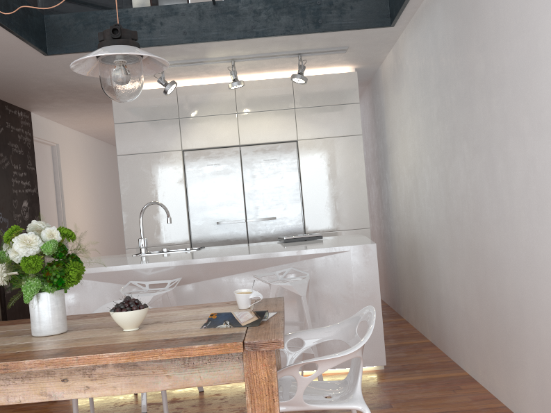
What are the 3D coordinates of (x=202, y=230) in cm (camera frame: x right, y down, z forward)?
(-71, 23, 603)

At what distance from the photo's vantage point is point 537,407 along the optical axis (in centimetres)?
280

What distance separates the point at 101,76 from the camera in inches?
93.2

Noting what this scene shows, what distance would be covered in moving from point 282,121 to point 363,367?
2.72 metres

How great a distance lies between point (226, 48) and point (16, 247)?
318 cm

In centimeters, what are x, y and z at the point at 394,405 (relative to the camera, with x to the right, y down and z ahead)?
(66, 111, 340)

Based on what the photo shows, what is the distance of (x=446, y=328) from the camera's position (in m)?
4.36

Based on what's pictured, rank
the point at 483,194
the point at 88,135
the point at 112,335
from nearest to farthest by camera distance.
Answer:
the point at 112,335
the point at 483,194
the point at 88,135

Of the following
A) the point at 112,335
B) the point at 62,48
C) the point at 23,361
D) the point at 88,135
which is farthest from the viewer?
the point at 88,135

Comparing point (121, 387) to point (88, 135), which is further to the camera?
point (88, 135)

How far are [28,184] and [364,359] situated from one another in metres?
4.40

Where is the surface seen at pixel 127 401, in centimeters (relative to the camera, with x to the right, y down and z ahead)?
(-95, 126, 396)

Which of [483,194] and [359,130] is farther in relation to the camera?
[359,130]

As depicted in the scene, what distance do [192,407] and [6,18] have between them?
2.79m

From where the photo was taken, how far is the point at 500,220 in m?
3.10

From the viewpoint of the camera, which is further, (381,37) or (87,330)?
(381,37)

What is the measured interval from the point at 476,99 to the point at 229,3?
229cm

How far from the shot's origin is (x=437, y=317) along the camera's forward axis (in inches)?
181

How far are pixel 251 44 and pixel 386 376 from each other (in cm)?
279

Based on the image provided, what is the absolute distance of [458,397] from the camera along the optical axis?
344 centimetres

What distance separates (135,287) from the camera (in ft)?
13.7

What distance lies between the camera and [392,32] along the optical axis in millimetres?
4991

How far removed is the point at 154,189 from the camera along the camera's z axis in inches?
237
